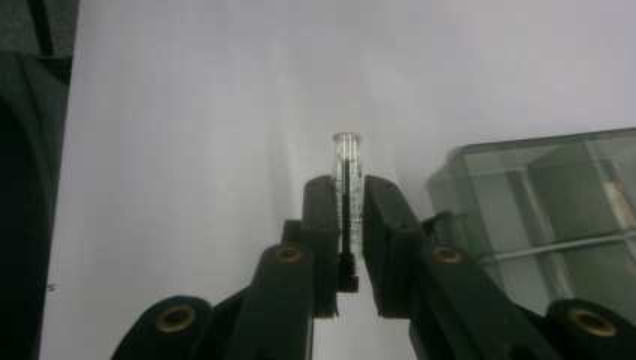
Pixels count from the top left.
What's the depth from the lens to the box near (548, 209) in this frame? Approximately 17.5 centimeters
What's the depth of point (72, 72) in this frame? Approximately 17.9 centimeters
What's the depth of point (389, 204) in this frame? Approximately 8.2 centimeters
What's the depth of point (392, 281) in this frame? Approximately 7.4 centimeters
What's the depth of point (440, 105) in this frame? Approximately 19.8 centimeters
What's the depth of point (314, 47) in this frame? Approximately 20.1 centimeters
